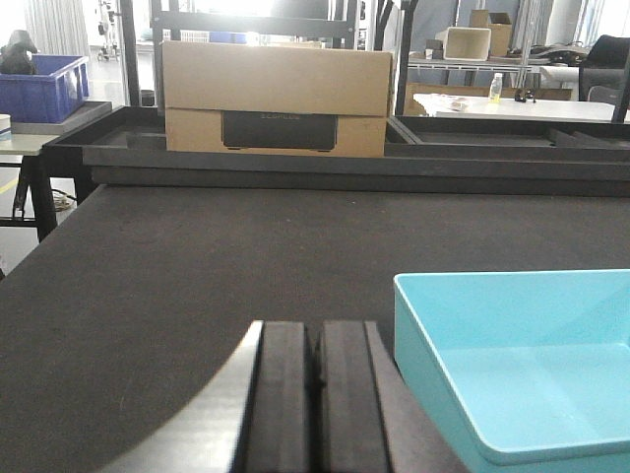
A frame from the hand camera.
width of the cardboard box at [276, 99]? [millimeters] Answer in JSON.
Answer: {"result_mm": 211}
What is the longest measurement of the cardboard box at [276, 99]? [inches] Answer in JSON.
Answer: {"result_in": 18.2}
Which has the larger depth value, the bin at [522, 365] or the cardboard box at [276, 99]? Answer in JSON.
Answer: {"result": "cardboard box"}
